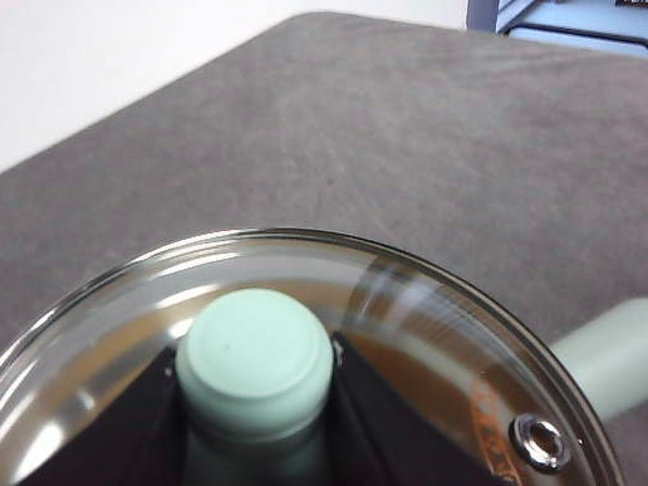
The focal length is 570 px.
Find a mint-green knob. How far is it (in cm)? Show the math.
Location: (255, 353)
Opposite edges: (176, 366), (330, 366)
Size in pixels = 330 − 176 = 154 px
Physical size ≈ 2.8 cm
Distance = focal length × physical size / size in pixels = 570 × 2.8 / 154 = 10.4 cm
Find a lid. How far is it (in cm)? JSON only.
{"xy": [479, 376], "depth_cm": 15.1}
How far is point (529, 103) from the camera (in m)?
0.567
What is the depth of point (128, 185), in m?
0.529
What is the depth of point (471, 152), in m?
0.510
